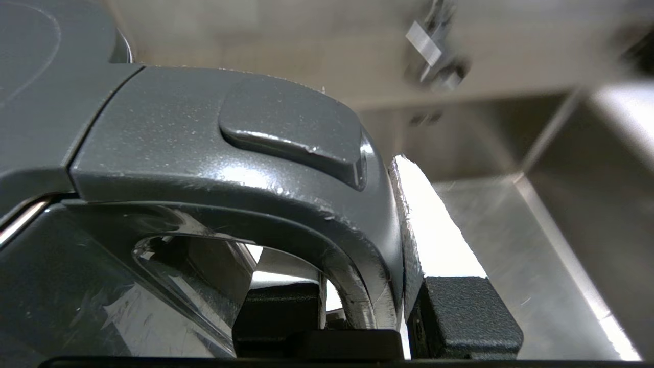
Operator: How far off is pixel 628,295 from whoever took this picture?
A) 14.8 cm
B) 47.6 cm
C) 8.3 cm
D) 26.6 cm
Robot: B) 47.6 cm
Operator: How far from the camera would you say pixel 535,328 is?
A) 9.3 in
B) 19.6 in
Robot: B) 19.6 in
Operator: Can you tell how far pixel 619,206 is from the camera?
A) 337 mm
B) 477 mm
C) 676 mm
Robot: B) 477 mm
